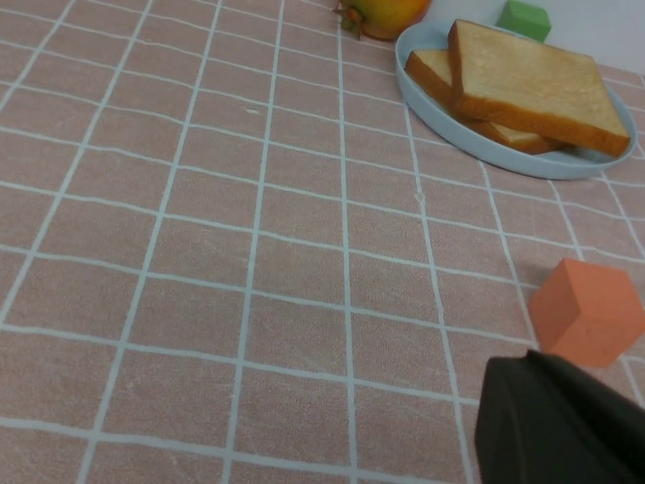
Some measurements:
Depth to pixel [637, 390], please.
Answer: The distance between the lens and pixel [637, 390] is 30.7 centimetres.
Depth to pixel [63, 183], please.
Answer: The distance between the lens and pixel [63, 183] is 28.7 centimetres.
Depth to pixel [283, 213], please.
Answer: The distance between the lens and pixel [283, 213] is 32.6 centimetres.
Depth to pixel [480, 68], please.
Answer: The distance between the lens and pixel [480, 68] is 41.3 centimetres.
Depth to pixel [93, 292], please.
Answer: The distance between the lens and pixel [93, 292] is 24.9 centimetres.
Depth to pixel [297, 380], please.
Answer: The distance between the lens and pixel [297, 380] is 25.2 centimetres.
